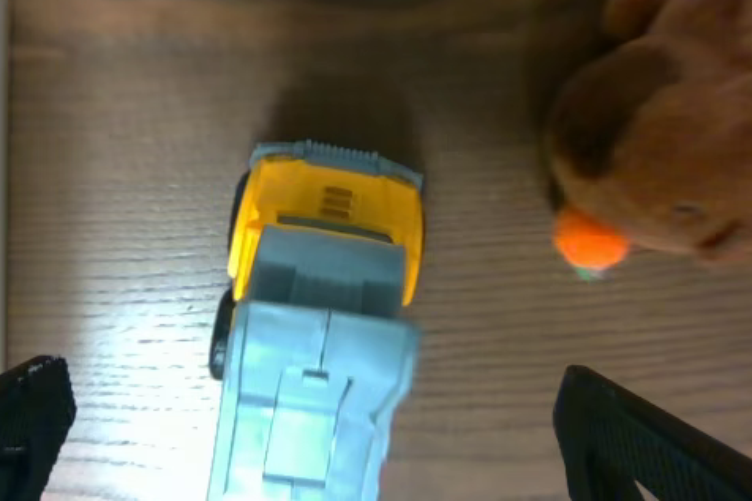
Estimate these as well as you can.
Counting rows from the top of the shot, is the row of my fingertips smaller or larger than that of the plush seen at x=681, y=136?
larger
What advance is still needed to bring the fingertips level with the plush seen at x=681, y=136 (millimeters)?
56
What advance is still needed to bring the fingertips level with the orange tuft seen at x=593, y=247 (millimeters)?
73
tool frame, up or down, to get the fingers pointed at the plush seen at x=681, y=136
up
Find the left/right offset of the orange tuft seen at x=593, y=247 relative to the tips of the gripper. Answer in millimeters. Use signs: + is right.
+91
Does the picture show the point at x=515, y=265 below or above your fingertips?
above
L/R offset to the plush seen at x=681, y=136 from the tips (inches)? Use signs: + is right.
+3.8
